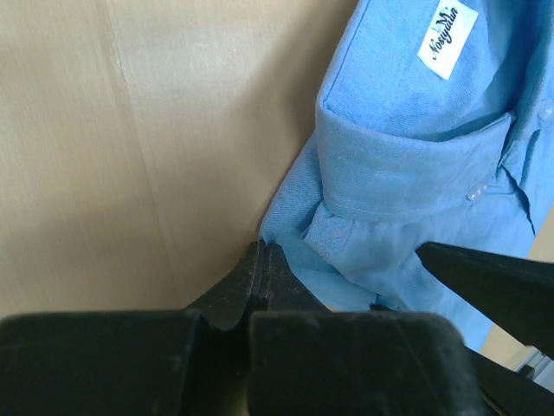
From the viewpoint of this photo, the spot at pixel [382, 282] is 17.4 cm away.
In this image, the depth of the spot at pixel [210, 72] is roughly 11.8 cm.
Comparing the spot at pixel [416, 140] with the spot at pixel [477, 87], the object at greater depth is the spot at pixel [477, 87].
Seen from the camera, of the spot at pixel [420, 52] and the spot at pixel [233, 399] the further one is the spot at pixel [420, 52].
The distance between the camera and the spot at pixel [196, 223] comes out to 13.0 cm.
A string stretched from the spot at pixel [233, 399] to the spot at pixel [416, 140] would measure 10.8 cm.
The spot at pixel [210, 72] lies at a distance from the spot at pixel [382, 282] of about 12.7 cm.
